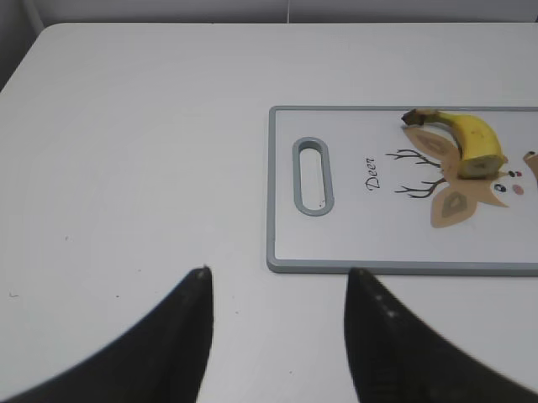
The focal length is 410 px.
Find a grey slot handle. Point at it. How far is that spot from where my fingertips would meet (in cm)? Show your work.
Where the fingertips would meet: at (279, 299), depth: about 12.0 cm
Grey slot handle: at (303, 143), depth: about 47.3 cm
Forward = object depth - fingertip depth = 47.3 - 12.0 = 35.3 cm
Right of the fingertips: about 3.5 cm
Down from the fingertips: about -8.5 cm
Distance = sqrt(forward^2 + right^2 + down^2) = sqrt(35.3^2 + 3.5^2 + (-8.5)^2) = 36.5 cm
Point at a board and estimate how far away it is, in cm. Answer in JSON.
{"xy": [397, 213], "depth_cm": 40.8}
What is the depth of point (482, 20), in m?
0.670
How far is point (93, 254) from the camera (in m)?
0.386
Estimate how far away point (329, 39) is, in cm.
62.5
